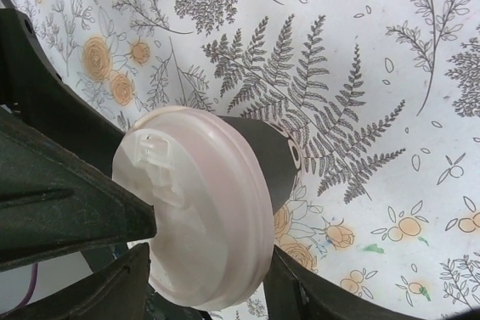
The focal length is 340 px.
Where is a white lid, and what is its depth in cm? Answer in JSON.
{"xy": [183, 160], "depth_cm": 12.3}
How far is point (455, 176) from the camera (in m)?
0.191
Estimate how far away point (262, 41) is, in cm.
22.7
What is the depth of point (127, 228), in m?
0.131
